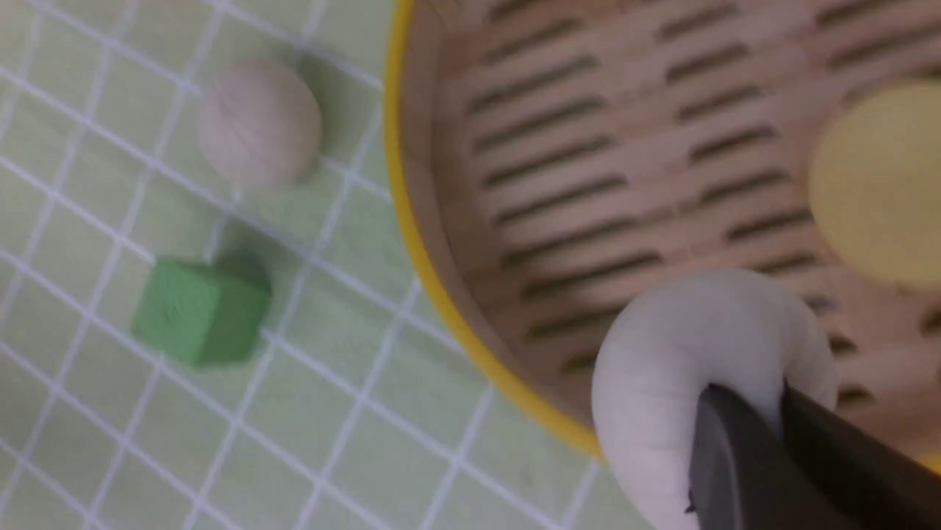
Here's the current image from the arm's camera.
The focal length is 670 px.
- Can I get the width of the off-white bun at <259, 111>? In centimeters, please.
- About 4.8 cm
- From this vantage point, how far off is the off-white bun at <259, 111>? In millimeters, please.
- About 268 mm
